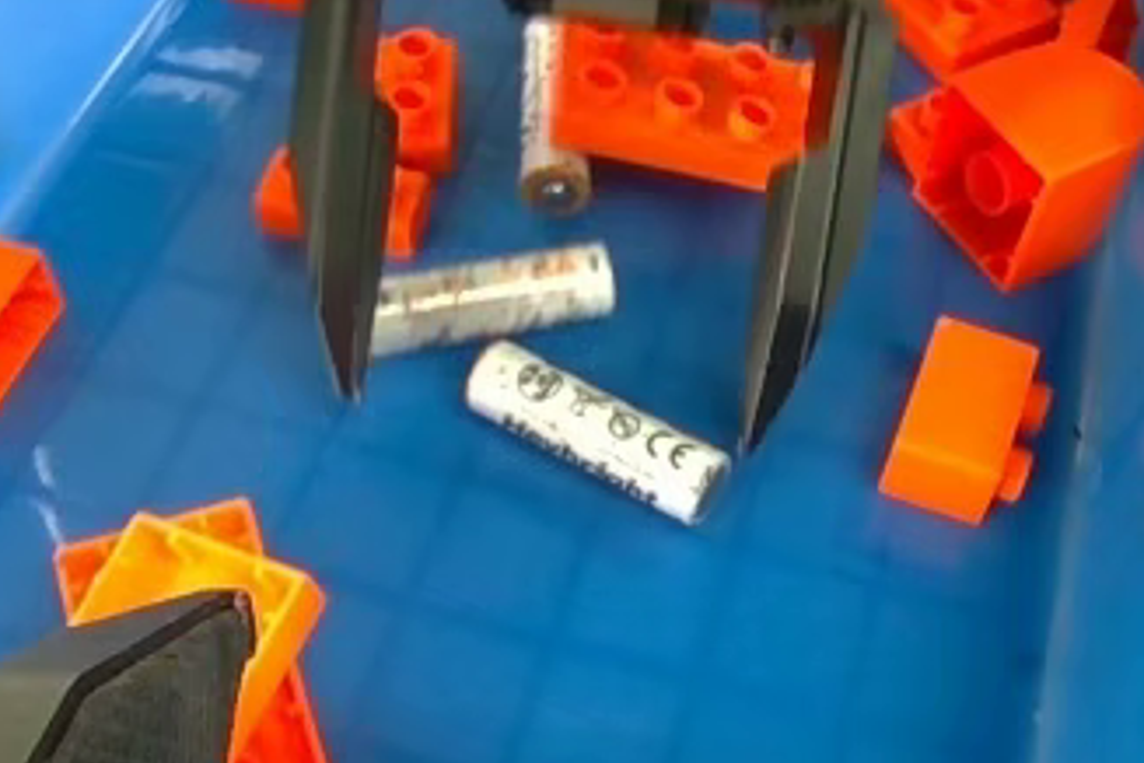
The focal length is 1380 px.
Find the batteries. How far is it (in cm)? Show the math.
Pixel: (589, 435)
Edges: (472, 368), (711, 492)
Apparent span = sqrt((711 - 472)**2 + (492 - 368)**2) = 269 px
True span ~ 4.7 cm
Distance from the camera = focal length * true span / apparent span = 1380 * 4.7 / 269 = 24.1 cm
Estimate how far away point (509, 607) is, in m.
0.224
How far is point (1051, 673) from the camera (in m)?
0.217
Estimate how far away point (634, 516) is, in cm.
23.4
